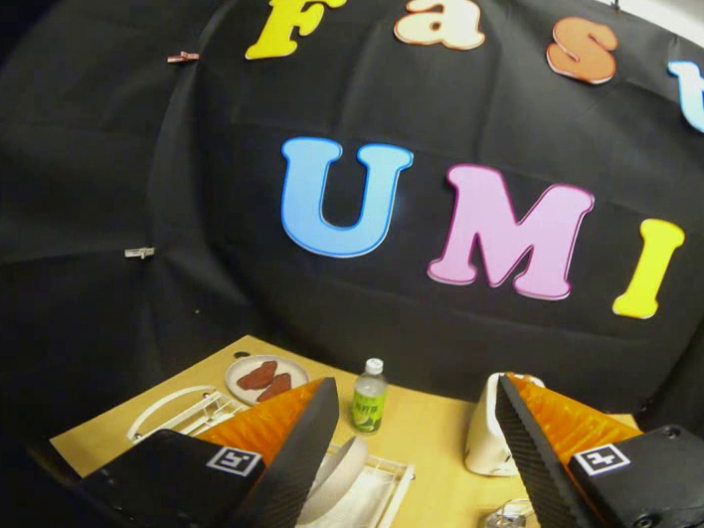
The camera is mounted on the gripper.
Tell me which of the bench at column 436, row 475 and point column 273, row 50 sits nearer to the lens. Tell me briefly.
The bench at column 436, row 475 is nearer.
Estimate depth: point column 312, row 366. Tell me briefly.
Point column 312, row 366 sits about 790 mm away.
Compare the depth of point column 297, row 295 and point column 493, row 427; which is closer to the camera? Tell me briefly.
Going with point column 493, row 427.
